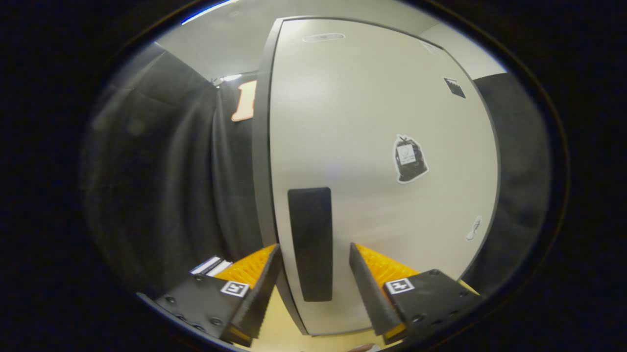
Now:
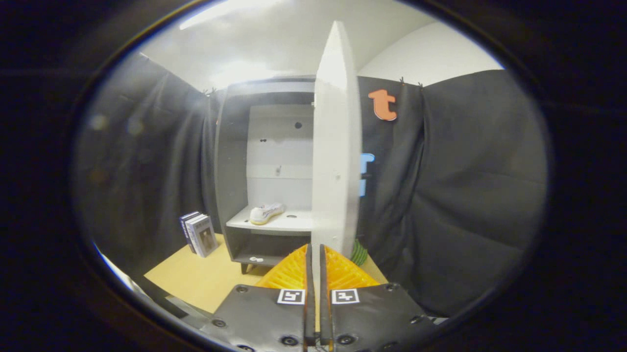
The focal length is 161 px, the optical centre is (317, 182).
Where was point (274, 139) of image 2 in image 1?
hidden
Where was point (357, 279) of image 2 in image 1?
on the gripper
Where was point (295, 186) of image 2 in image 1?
hidden
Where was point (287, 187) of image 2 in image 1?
hidden
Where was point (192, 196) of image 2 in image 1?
[204, 213]
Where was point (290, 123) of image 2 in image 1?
hidden
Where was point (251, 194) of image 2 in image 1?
hidden
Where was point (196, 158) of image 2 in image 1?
[206, 166]
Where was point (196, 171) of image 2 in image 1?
[206, 182]
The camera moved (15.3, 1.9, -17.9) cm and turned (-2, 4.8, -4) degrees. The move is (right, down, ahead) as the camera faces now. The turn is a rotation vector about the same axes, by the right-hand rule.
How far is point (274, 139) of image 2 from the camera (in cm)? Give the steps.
Match in image 1: hidden, so can't triangulate
Depth ≈ 73.9 cm
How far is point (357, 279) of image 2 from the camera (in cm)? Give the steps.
Match in image 1: it moves with the camera, so can't triangulate
Depth ≈ 8.0 cm
